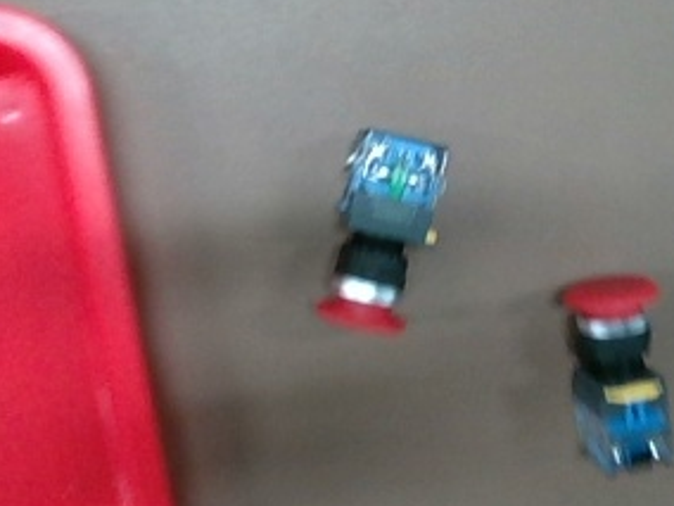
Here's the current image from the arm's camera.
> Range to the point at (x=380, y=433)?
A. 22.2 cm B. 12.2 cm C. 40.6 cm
C
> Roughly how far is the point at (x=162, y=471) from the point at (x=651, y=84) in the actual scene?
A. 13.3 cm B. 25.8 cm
B
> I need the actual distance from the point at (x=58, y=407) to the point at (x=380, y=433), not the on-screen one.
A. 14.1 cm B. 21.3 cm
A
